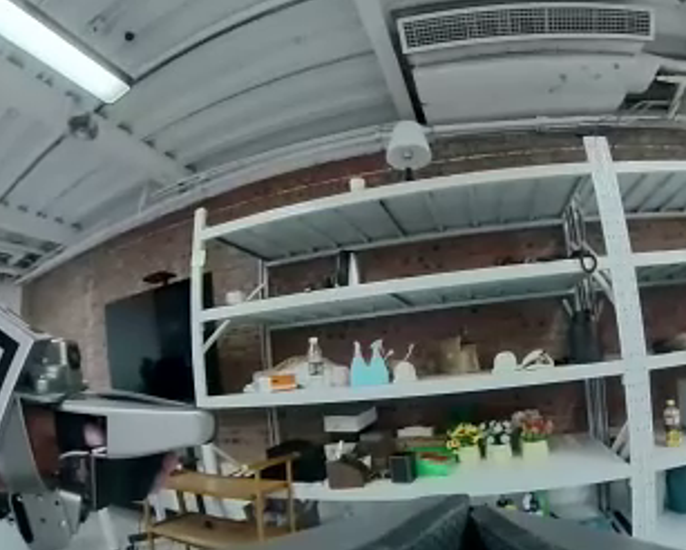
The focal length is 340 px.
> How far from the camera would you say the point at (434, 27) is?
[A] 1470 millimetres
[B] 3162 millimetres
[A]
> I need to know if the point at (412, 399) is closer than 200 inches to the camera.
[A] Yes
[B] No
[A]
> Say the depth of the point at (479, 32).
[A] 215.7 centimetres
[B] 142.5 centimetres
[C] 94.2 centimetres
[B]
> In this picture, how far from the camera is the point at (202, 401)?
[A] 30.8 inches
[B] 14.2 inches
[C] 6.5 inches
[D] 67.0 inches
[D]
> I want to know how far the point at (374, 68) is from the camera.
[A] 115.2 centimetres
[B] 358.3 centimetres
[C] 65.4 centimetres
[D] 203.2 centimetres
[D]
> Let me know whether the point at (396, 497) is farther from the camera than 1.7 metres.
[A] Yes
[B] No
[B]
